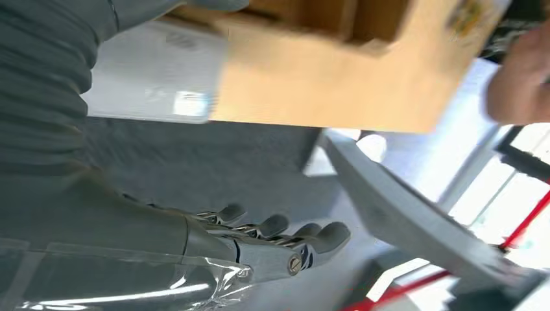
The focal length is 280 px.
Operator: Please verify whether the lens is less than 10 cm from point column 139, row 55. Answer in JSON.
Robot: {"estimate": false}
